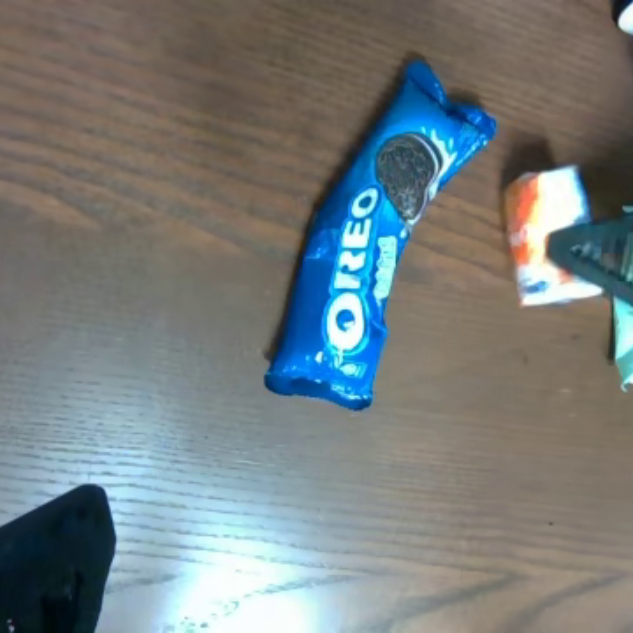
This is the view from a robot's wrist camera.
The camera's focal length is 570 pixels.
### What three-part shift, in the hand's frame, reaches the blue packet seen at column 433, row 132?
right 28 millimeters, up 27 millimeters, forward 244 millimeters

